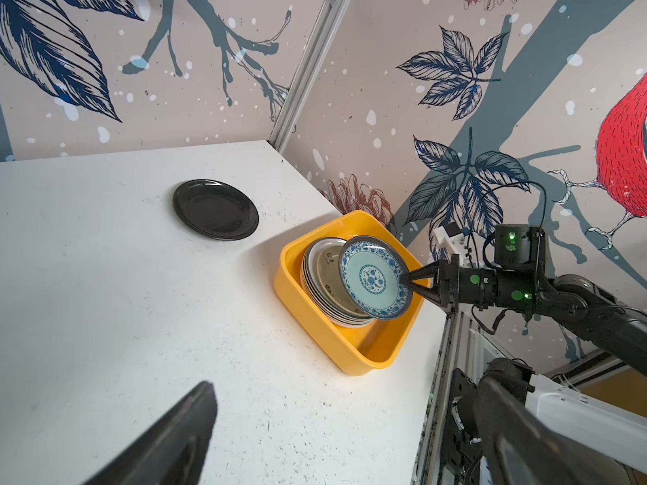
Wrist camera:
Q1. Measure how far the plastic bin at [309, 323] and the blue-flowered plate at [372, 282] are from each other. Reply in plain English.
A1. As the crow flies, the plastic bin at [309, 323] to the blue-flowered plate at [372, 282] is 13.0 cm.

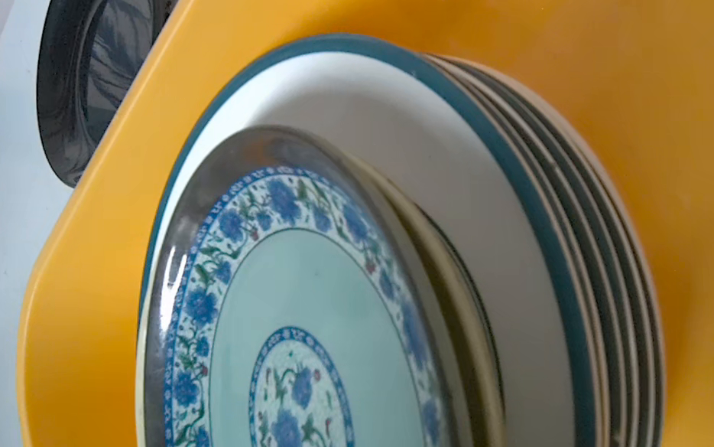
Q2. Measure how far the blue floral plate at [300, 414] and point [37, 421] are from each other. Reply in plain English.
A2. As the crow flies, the blue floral plate at [300, 414] to point [37, 421] is 14.9 cm.

